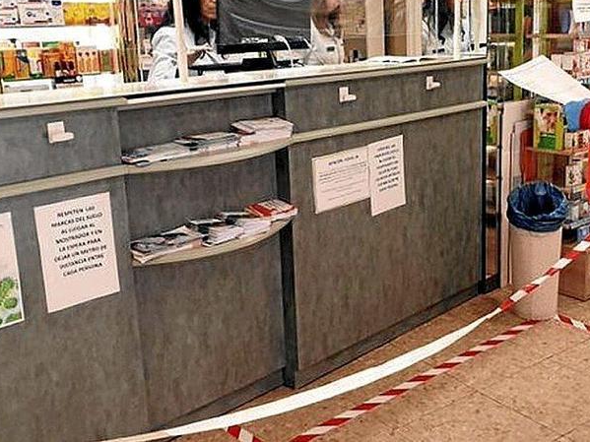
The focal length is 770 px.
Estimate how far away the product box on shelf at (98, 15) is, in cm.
521.1
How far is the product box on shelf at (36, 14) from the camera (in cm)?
496.5
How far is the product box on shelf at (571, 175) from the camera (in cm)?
421.1
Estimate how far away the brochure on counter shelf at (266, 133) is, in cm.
283.0
